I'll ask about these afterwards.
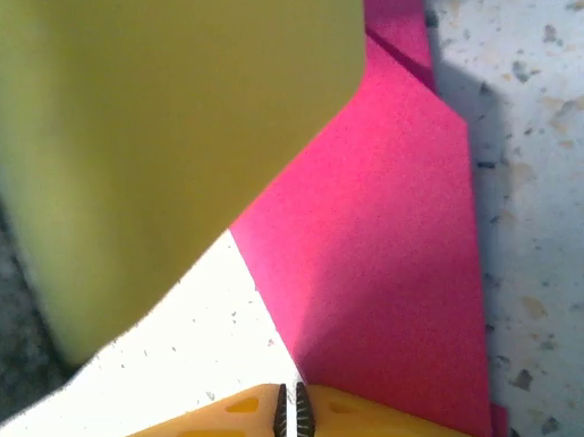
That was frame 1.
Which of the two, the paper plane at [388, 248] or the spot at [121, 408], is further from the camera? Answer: spot at [121, 408]
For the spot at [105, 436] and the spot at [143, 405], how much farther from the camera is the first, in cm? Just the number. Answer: 2.7
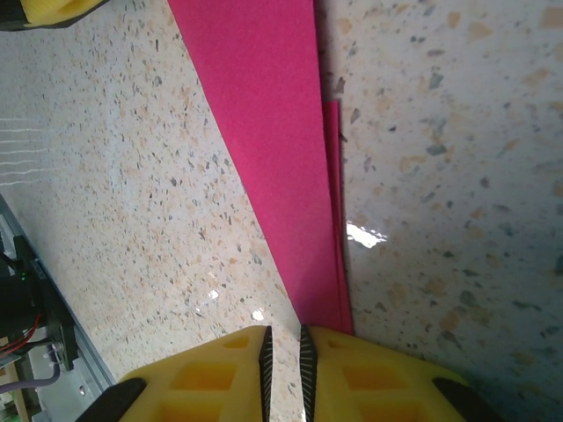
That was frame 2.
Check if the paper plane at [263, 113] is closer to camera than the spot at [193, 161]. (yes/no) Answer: Yes.
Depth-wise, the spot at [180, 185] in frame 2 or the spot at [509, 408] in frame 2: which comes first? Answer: spot at [509, 408] in frame 2
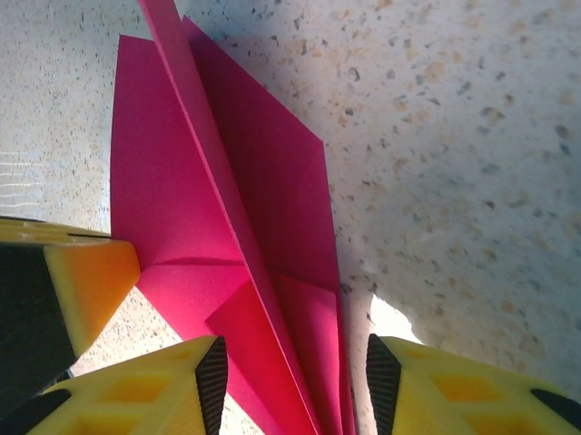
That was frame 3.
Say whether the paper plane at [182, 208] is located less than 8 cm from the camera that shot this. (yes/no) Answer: No.
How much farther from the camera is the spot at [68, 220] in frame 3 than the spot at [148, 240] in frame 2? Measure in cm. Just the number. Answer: 12.3
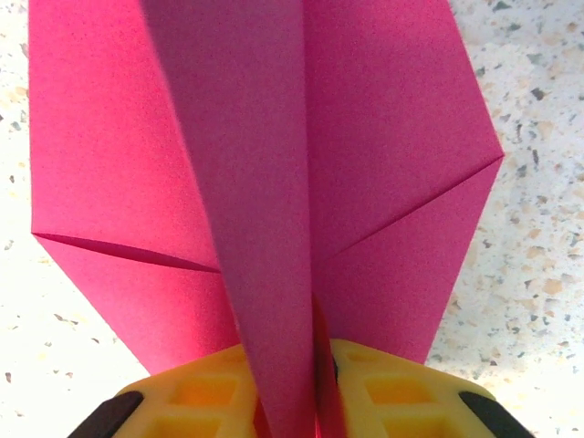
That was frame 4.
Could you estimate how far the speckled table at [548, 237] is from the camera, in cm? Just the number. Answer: 8.3
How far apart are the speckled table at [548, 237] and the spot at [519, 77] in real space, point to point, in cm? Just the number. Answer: 3.7
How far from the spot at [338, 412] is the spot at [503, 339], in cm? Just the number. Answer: 5.2
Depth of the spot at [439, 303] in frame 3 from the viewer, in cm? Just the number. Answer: 9.5
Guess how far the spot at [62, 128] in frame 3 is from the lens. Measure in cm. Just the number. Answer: 26.7
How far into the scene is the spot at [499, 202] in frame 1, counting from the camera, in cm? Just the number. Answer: 6.2
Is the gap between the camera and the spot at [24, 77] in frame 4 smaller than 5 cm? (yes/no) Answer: No.
